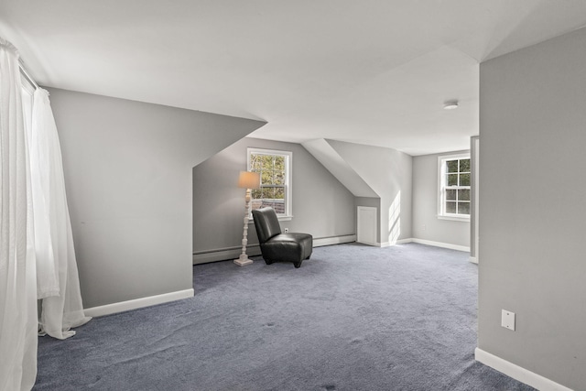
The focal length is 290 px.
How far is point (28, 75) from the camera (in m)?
2.147
